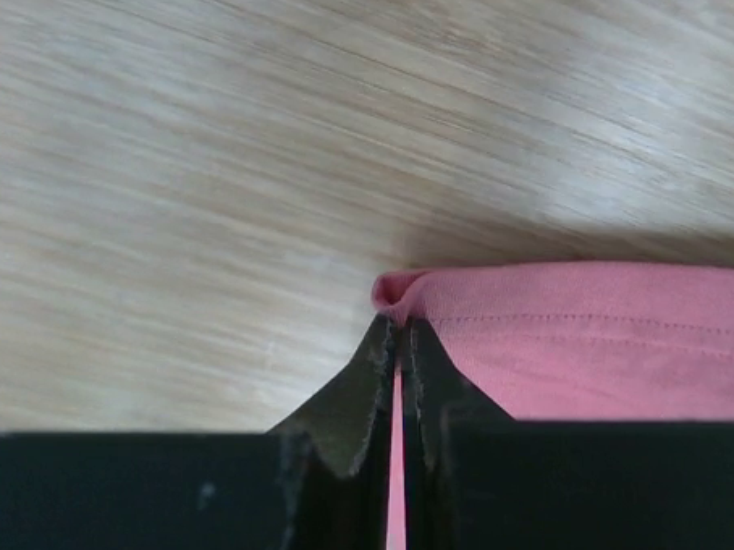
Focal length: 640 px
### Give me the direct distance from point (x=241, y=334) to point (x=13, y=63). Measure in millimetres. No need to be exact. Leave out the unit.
80

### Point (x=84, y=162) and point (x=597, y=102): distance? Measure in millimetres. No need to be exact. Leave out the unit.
112

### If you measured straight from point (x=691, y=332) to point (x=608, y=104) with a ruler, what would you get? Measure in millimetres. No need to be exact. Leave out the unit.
65

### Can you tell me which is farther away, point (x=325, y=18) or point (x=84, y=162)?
point (x=84, y=162)

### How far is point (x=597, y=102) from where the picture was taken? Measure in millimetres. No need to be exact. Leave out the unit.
127

